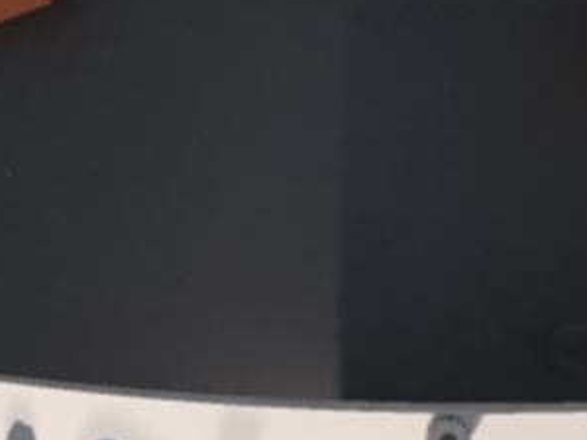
Q1. What's the distance between point <234, 213> and point <397, 2> in m? Reply in plain English.
A1. About 0.67 m, straight-line.

Q2. What's the distance between point <442, 73> and point <415, 275> in m? Reply in plain English.
A2. About 0.49 m, straight-line.

Q3. What's the distance between point <442, 14> and point <295, 112> in m? Reply in plain English.
A3. About 0.45 m, straight-line.

Q4. How far from the camera would you say point <442, 73> is in m? Reply in plain English.
A4. Looks like 1.19 m.

Q5. I'd like the distance from the camera to point <442, 14>. (in m) Reply in plain English.
A5. Around 1.22 m.

Q6. From where the camera is, is point <415, 275> the more distant one compared to point <267, 63>? Answer yes or no.
A6. No.

Q7. please estimate depth for point <234, 213>
(in m) Reply in plain English.
A7. Point <234, 213> sits about 1.25 m away.

